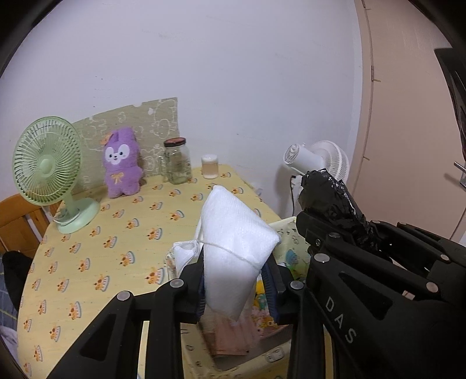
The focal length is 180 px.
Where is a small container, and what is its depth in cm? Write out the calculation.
Position in the image: (210, 166)
Endpoints: (209, 155), (210, 179)
Span in the image = √((210 − 209)² + (179 − 155)²) = 24 px
Actual span ≈ 8.1 cm
Distance = focal length × actual span ÷ span in the image = 180 × 8.1 ÷ 24 = 60.8 cm
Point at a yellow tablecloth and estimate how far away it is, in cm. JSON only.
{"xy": [111, 242], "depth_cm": 33.6}
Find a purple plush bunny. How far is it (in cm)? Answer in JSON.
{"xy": [121, 163], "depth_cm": 46.4}
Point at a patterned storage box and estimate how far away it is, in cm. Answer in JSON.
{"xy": [287, 233], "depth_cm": 26.4}
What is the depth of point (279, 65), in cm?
56.9
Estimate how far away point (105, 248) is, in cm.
32.0
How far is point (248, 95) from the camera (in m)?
0.606
